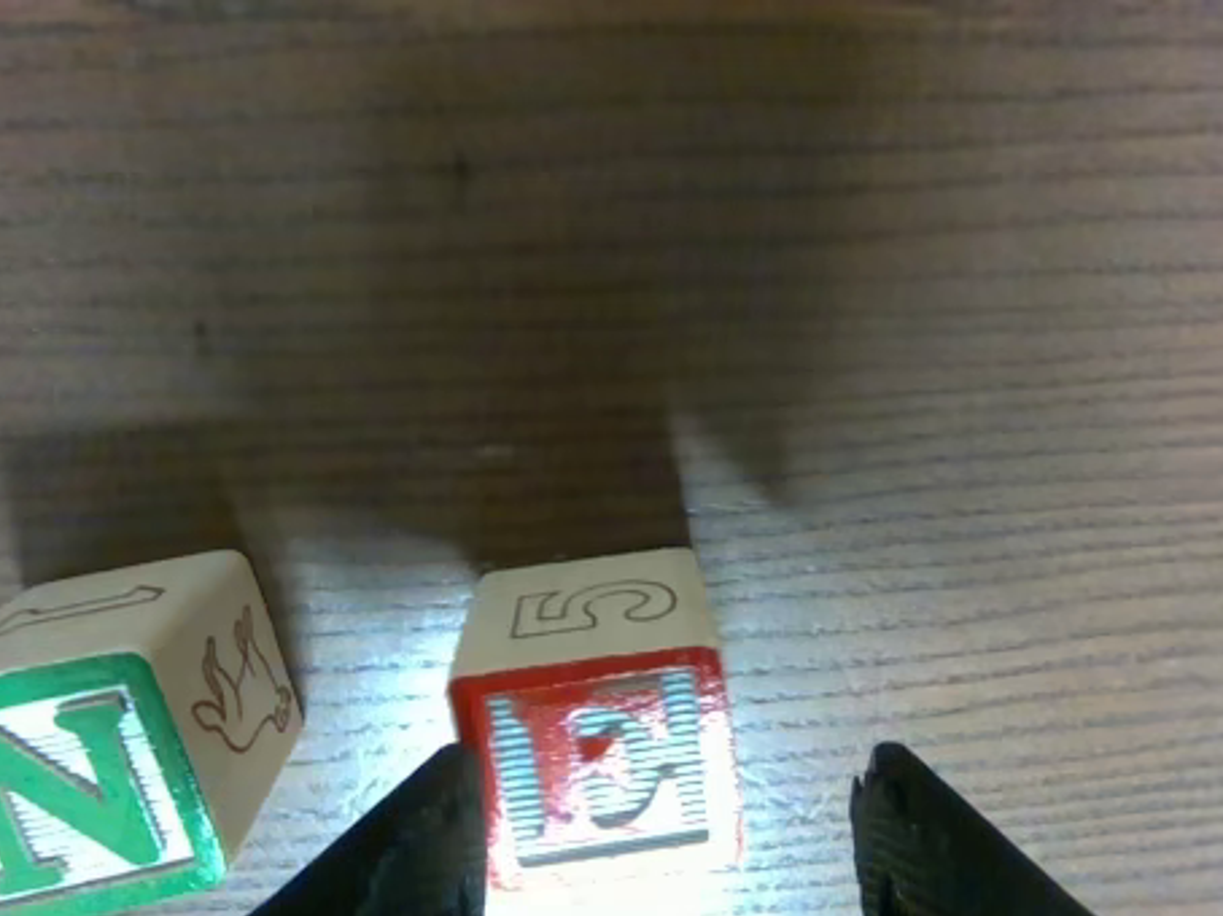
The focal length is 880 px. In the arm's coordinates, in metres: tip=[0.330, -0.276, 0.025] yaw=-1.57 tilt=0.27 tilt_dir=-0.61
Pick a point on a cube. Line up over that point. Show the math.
Cube: at (79, 739)
Spot straight below the gripper: (650, 781)
Gap right in the image ≈ -0.059 m
Gap up in the image ≈ 0.008 m
Image right, in the arm's axes = (cos(yaw), sin(yaw)) = (cos(-1.57), sin(-1.57)) = (0.001, -1.000)
Image up, in the arm's axes = (-sin(yaw), cos(yaw)) = (1.000, 0.001)
Move = gap right × image right + gap up × image up = -0.059 × (0.001, -1.000) + 0.008 × (1.000, 0.001) = (0.008, 0.059) m
New position = tip + move = (0.330, -0.276) + (0.008, 0.059) = (0.338, -0.217) m
Distance to move = √(0.008² + 0.059²) = 0.060 m
Lined up already (within 0.02 m)? 0.060 ≥ 0.02, so no
